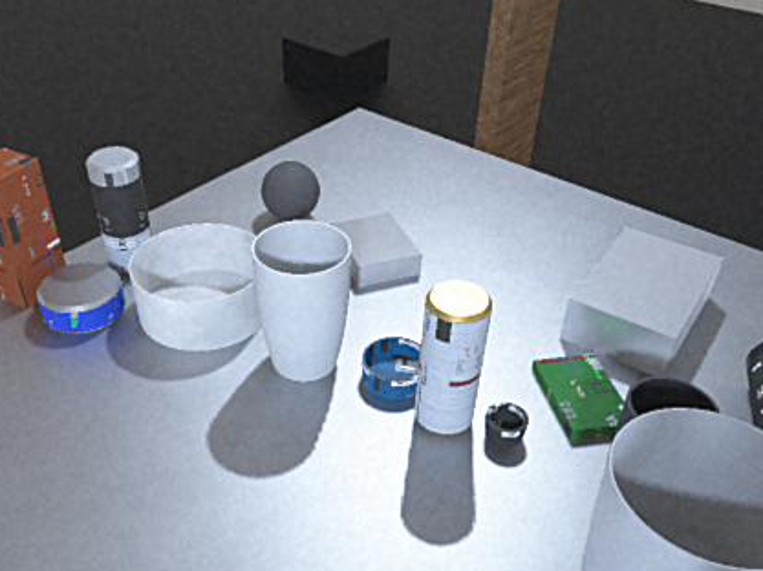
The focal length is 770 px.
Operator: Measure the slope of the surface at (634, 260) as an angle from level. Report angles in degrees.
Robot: 0 deg
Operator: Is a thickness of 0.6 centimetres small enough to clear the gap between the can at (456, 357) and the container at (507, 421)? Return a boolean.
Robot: true
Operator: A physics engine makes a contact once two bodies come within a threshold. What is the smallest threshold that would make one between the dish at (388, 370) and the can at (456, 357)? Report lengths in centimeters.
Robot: 0.7 centimetres
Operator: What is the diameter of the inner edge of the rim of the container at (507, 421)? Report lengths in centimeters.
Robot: 3.0 centimetres
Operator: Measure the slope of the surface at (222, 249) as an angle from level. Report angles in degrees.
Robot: 89 deg
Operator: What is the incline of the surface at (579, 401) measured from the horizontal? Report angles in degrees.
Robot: 0 deg
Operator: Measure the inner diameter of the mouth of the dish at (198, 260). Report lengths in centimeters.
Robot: 13.7 centimetres
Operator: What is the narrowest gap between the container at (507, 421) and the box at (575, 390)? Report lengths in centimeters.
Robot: 3.7 centimetres
